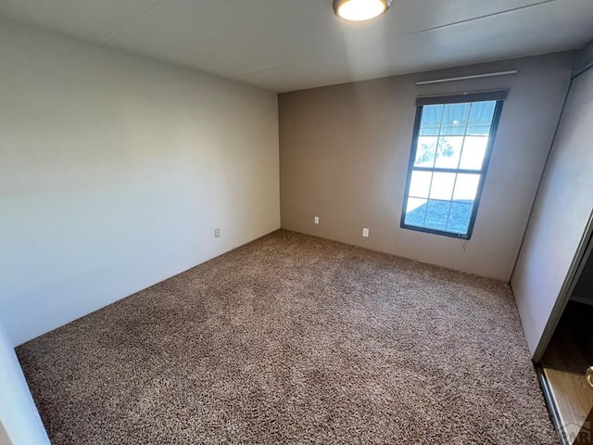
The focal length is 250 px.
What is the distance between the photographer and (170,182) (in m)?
2.69

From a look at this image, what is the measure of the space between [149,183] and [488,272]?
149 inches

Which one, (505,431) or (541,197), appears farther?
(541,197)

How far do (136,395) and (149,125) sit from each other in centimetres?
223

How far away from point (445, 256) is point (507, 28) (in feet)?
7.31

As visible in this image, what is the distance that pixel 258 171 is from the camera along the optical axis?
3736 mm

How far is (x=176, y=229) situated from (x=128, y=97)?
4.43ft

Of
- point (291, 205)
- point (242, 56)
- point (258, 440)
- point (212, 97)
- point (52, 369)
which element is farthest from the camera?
point (291, 205)

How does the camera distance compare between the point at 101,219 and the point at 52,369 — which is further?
the point at 101,219

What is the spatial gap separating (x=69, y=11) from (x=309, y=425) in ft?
9.15

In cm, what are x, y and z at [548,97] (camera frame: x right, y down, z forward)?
(221, -109, 219)

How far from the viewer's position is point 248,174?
11.7 ft

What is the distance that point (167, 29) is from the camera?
68.0 inches

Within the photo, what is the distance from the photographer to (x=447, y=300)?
8.02 ft

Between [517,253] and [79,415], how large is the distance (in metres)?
3.82

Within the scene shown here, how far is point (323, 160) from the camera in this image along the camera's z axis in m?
3.62

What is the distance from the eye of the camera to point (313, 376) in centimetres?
166

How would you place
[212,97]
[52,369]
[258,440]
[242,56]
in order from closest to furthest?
[258,440], [52,369], [242,56], [212,97]

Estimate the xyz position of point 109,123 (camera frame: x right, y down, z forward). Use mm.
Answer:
(-1609, -850, 2152)

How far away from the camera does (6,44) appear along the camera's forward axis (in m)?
1.62

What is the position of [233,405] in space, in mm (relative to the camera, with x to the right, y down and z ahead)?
(-377, 1087, 1483)

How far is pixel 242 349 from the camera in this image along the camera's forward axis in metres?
1.88
